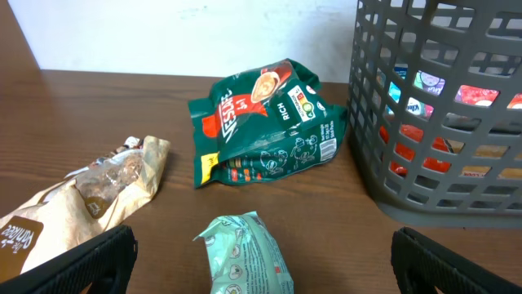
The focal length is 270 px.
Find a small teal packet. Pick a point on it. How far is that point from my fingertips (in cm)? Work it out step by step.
Where the fingertips would meet: at (260, 241), depth ≈ 9.5 cm
Small teal packet: at (249, 270), depth ≈ 20.1 cm
Forward = object depth − fingertip depth = 20.1 − 9.5 = 10.6 cm
Right of the fingertips ≈ -0.9 cm
Down from the fingertips ≈ 6.0 cm
Straight-line distance = √(forward² + right² + down²) = √(10.6² + (-0.9)² + 6.0²) = 12.2 cm
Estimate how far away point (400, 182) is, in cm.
25.6
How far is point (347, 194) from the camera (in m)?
0.33
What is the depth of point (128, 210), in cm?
29.3
